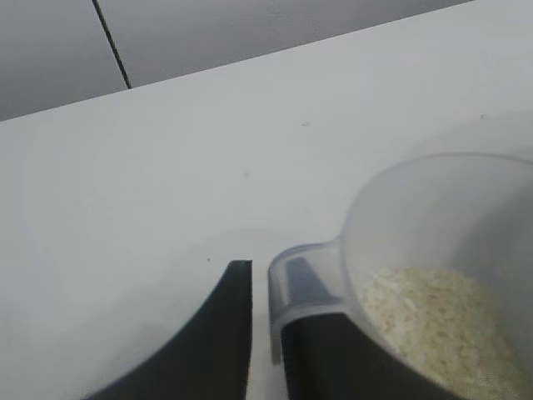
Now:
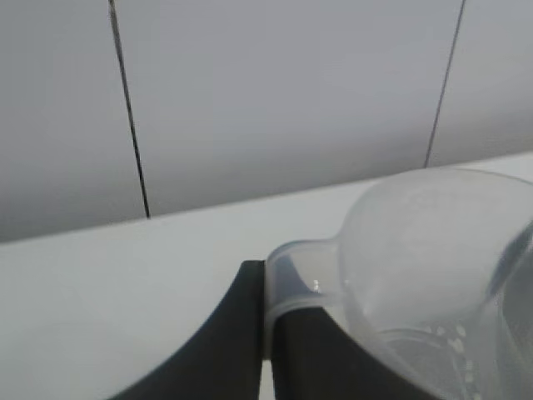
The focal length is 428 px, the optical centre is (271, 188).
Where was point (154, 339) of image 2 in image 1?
[118, 255]
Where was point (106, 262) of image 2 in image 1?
[65, 164]
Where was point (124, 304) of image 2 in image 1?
[83, 213]
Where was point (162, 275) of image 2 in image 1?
[135, 174]
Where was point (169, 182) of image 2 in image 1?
[161, 72]
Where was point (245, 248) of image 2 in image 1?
[244, 134]
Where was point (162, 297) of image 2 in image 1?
[133, 202]
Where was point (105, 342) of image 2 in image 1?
[55, 262]
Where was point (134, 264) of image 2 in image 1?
[100, 164]
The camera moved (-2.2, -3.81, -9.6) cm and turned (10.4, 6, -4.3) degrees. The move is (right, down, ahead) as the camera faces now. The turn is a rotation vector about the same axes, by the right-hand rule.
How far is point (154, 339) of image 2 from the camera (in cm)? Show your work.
Match in image 1: (118, 255)
Lens distortion: small
Corrected for the turn = (118, 255) rotated by (-10.4, -6, 4.3) degrees = (49, 328)
Shift in x = 49 − 154 = -105 px
Pixels from centre = 49 − 271 = -222 px
Depth = (focal length × move right − pixels from centre × move ahead) / shift = (428 × (-2.2) − (-222) × (-9.6)) / (-105) = (-941.6 − 2131.2) / (-105) = -3072.8 / (-105) = 29.3 cm
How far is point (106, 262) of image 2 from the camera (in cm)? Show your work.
Match in image 1: (65, 164)
Lens distortion: small
Corrected for the turn = (65, 164) rotated by (-10.4, -6, 4.3) degrees = (5, 225)
Shift in x = 5 − 106 = -101 px
Pixels from centre = 5 − 271 = -266 px
Depth = (focal length × move right − pixels from centre × move ahead) / shift = (428 × (-2.2) − (-266) × (-9.6)) / (-101) = (-941.6 − 2553.6) / (-101) = -3495.2 / (-101) = 34.6 cm
